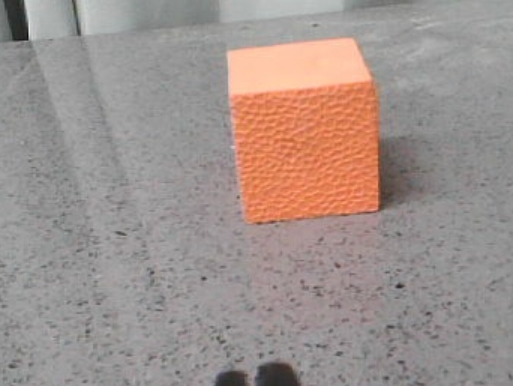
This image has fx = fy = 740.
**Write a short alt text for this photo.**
An orange textured cube sits on a speckled grey surface.

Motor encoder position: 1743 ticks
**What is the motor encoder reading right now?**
1743 ticks

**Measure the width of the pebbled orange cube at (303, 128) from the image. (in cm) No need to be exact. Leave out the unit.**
6

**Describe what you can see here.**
A single orange block with a bumpy front face and a smoother top rests on a shiny grey speckled surface, with pale vertical shapes behind it and two dark tips at the bottom edge.

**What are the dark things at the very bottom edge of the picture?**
They are two dark rounded tips, probably the gripper's fingers.

